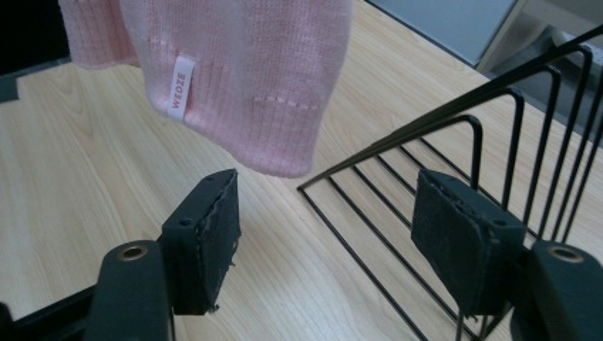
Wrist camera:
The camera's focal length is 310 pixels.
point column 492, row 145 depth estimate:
36.0cm
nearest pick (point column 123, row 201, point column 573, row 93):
point column 123, row 201
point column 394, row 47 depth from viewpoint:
46.3cm
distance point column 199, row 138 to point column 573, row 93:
171.0cm
